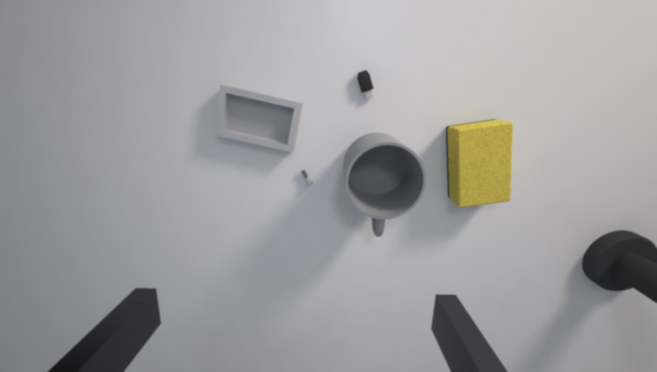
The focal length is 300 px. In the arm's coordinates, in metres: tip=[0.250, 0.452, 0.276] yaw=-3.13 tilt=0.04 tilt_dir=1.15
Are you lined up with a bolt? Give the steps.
Bolt: at (307, 178)
Where the gripper would land: (323, 152)
Offset right in the image ~ -0.021 m
Offset up in the image ~ -0.035 m
Image right, in the arm's axes = (cos(yaw), sin(yaw)) = (cos(-3.13), sin(-3.13)) = (-1.000, -0.012)
Image up, in the arm's axes = (-sin(yaw), cos(yaw)) = (0.012, -1.000)
Move = offset right * image right + offset up * image up = -0.021 * (-1.000, -0.012) + (-0.035) * (0.012, -1.000) = (0.021, 0.035) m
New position = tip + move = (0.250, 0.452) + (0.021, 0.035) = (0.271, 0.487) m
Length of the move = sqrt(0.021**2 + 0.035**2) = 0.041 m
Lined up (within 0.02 m)? 0.041 >= 0.02, so no
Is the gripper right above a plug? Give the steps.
Plug: at (365, 84)
Where the gripper would land: (323, 152)
Offset right in the image ~ 0.049 m
Offset up in the image ~ 0.088 m
Image right, in the arm's axes = (cos(yaw), sin(yaw)) = (cos(-3.13), sin(-3.13)) = (-1.000, -0.012)
Image up, in the arm's axes = (-sin(yaw), cos(yaw)) = (0.012, -1.000)
Move = offset right * image right + offset up * image up = 0.049 * (-1.000, -0.012) + 0.088 * (0.012, -1.000) = (-0.048, -0.089) m
New position = tip + move = (0.250, 0.452) + (-0.048, -0.089) = (0.202, 0.363) m
Length of the move = sqrt((-0.048)**2 + (-0.089)**2) = 0.101 m
Lined up (within 0.02 m)? 0.101 >= 0.02, so no
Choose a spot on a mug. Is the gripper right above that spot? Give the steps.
Mug: at (383, 177)
Where the gripper would land: (323, 152)
Offset right in the image ~ 0.082 m
Offset up in the image ~ -0.032 m
Image right, in the arm's axes = (cos(yaw), sin(yaw)) = (cos(-3.13), sin(-3.13)) = (-1.000, -0.012)
Image up, in the arm's axes = (-sin(yaw), cos(yaw)) = (0.012, -1.000)
Move = offset right * image right + offset up * image up = 0.082 * (-1.000, -0.012) + (-0.032) * (0.012, -1.000) = (-0.082, 0.031) m
New position = tip + move = (0.250, 0.452) + (-0.082, 0.031) = (0.168, 0.483) m
Length of the move = sqrt((-0.082)**2 + 0.031**2) = 0.088 m
Lined up (within 0.02 m)? 0.088 >= 0.02, so no
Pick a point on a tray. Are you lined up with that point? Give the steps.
Tray: at (257, 118)
Where the gripper would land: (323, 152)
Offset right in the image ~ -0.087 m
Offset up in the image ~ 0.043 m
Image right, in the arm's axes = (cos(yaw), sin(yaw)) = (cos(-3.13), sin(-3.13)) = (-1.000, -0.012)
Image up, in the arm's axes = (-sin(yaw), cos(yaw)) = (0.012, -1.000)
Move = offset right * image right + offset up * image up = -0.087 * (-1.000, -0.012) + 0.043 * (0.012, -1.000) = (0.088, -0.042) m
New position = tip + move = (0.250, 0.452) + (0.088, -0.042) = (0.338, 0.410) m
Length of the move = sqrt(0.088**2 + (-0.042)**2) = 0.098 m
Lined up (within 0.02 m)? 0.098 >= 0.02, so no
